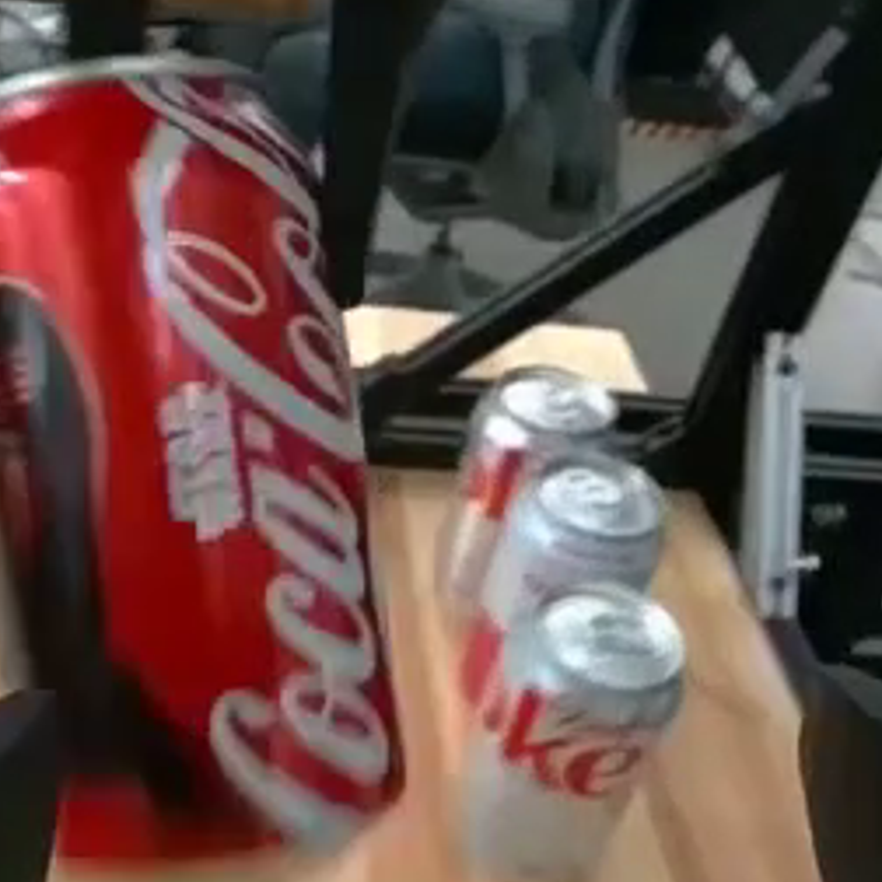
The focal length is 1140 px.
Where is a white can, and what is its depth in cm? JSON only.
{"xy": [547, 411], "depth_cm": 51.5}
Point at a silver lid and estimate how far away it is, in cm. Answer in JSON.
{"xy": [610, 635], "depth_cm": 42.6}
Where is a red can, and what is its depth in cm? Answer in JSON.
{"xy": [152, 355], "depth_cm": 15.3}
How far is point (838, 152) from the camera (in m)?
0.544
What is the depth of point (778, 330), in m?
0.609
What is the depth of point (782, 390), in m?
0.608
